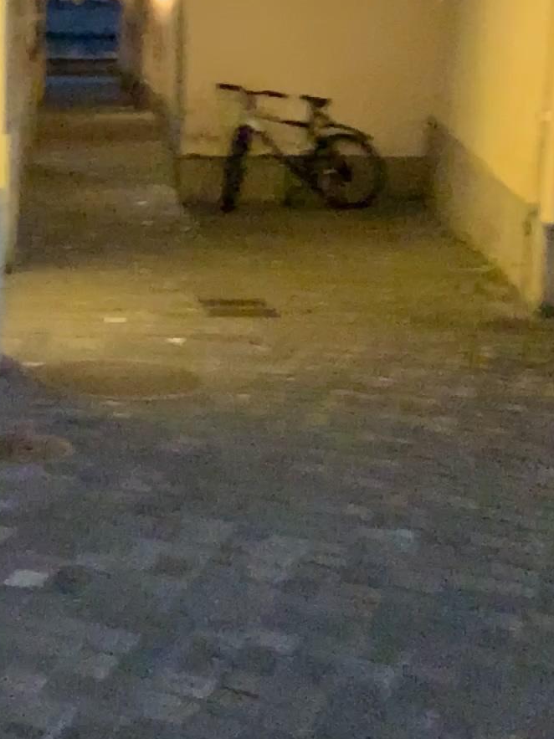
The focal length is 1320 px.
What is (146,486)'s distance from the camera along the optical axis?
12.5 feet

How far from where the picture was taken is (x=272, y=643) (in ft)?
9.60

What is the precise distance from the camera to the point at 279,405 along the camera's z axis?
4.72 metres

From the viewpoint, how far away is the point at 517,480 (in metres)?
4.11

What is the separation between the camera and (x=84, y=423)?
4.33 meters

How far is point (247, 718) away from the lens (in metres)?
2.61

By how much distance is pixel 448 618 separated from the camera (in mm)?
3126
